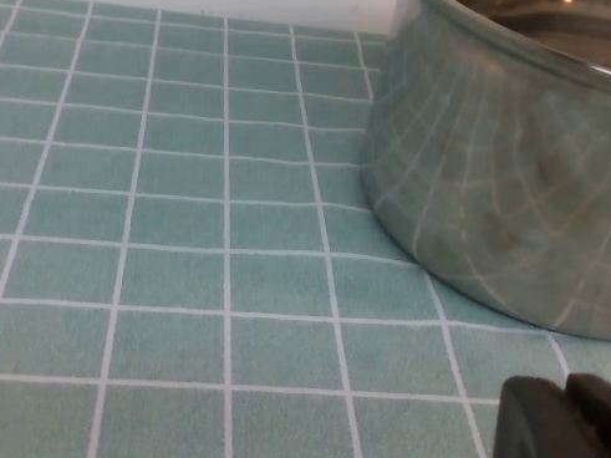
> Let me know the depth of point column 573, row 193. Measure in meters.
about 0.315 m
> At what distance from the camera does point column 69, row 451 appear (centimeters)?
about 27.4 cm
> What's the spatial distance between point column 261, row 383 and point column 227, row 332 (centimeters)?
about 3.2 cm
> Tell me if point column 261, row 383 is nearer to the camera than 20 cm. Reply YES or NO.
NO
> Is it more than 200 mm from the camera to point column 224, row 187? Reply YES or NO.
YES
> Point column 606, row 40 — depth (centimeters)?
about 48.6 cm
